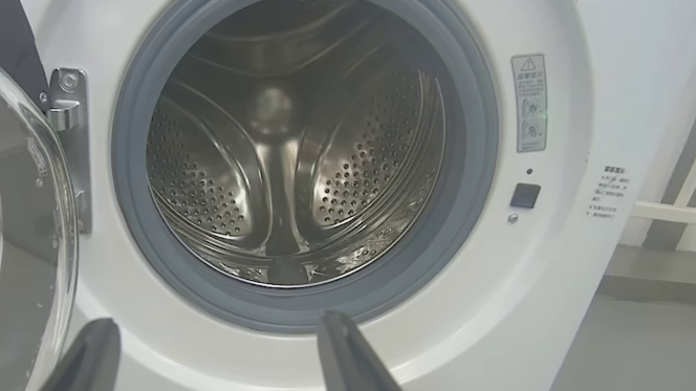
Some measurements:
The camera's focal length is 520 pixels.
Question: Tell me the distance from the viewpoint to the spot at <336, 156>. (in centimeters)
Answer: about 48.1 centimeters

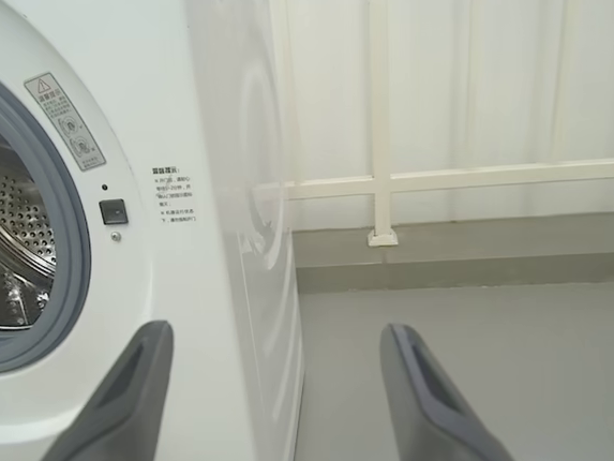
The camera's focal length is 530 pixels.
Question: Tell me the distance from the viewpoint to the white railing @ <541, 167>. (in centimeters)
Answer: about 124.1 centimeters

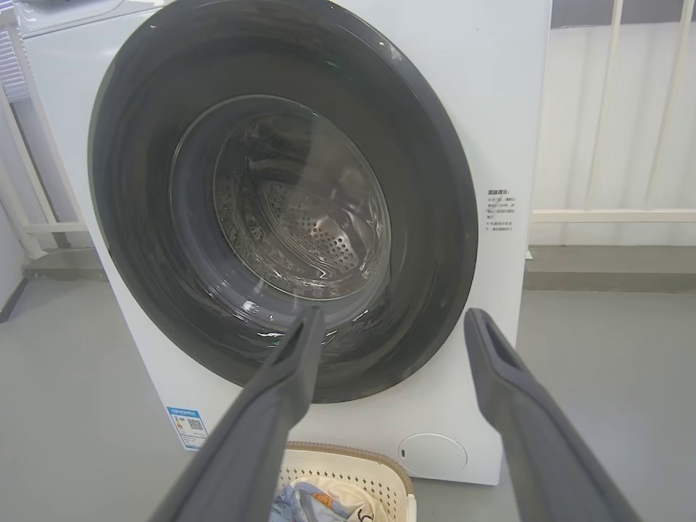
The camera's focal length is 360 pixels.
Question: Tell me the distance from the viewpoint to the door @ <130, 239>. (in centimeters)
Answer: about 48.6 centimeters

